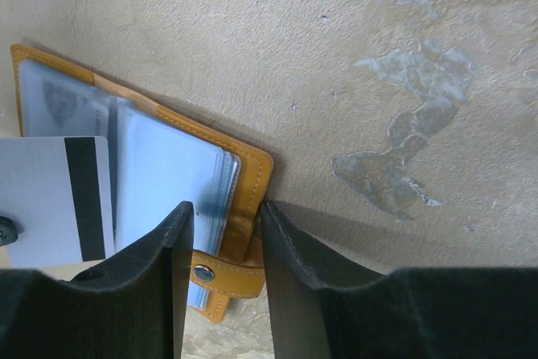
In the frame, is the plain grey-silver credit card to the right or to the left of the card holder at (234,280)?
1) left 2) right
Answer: 1)
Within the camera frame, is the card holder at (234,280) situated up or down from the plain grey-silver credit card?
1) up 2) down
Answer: 2)
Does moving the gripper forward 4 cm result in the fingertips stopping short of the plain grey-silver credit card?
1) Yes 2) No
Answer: 2)
